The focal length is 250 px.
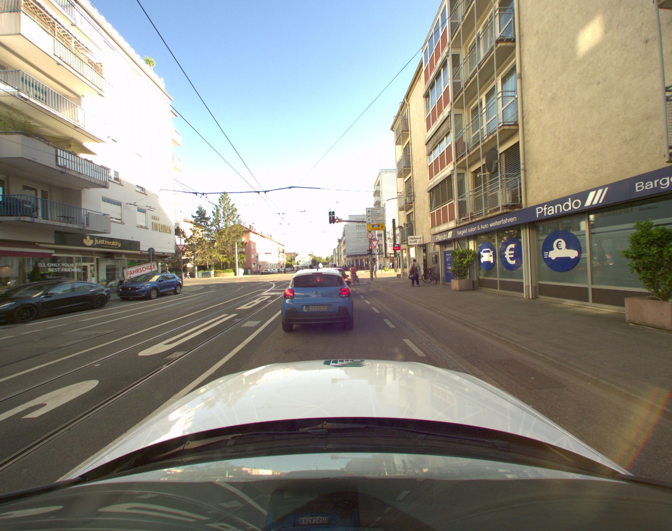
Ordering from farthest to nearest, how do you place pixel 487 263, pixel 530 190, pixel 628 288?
1. pixel 487 263
2. pixel 530 190
3. pixel 628 288

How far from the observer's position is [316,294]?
5.73 m

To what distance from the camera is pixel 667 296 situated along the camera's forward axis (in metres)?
4.71

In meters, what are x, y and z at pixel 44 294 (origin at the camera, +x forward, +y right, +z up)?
(10.85, -12.80, -1.31)

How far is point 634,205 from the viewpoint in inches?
242

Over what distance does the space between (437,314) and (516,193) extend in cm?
549

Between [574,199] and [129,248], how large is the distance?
24855 mm

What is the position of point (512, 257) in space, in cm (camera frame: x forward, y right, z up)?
(916, 626, 24)

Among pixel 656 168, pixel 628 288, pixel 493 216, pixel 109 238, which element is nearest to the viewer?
pixel 656 168

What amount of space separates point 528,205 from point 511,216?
0.59 m

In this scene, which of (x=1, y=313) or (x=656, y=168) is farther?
(x=1, y=313)

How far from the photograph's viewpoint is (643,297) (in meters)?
4.92

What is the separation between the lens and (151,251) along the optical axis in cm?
1856

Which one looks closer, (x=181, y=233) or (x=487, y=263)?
(x=487, y=263)

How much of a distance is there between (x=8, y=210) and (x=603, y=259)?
24.4 metres

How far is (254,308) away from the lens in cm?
954

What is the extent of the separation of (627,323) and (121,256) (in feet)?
84.6

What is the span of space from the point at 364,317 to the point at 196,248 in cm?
5967

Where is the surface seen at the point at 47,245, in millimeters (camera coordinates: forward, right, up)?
(13385, -15590, 953)

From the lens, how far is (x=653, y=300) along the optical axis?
4435mm

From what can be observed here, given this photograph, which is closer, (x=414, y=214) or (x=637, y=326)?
(x=637, y=326)

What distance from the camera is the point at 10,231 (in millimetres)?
11787

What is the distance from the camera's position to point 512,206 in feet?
29.1
